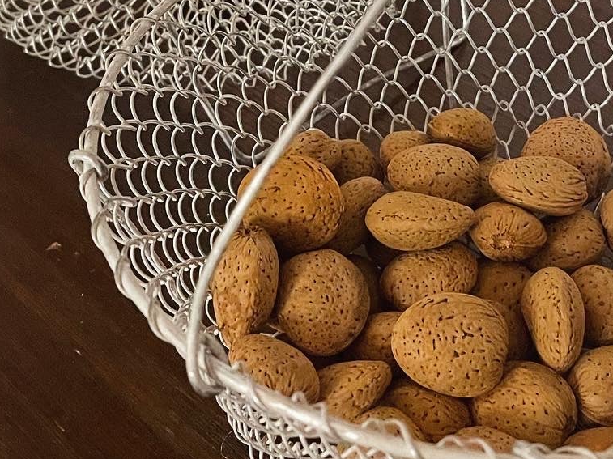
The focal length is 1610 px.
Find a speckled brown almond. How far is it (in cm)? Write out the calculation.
Pixel: (452, 343)
Edges: (393, 333), (506, 354)
Span in the image = sqrt((506 - 393)^2 + (354 - 333)^2) = 115 px
Physical span ≈ 3.0 cm
Depth = focal length * physical span / span in the image = 1610 * 3.0 / 115 = 42.0 cm
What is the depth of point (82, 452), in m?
0.467
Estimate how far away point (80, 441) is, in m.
0.470
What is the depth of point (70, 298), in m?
0.509
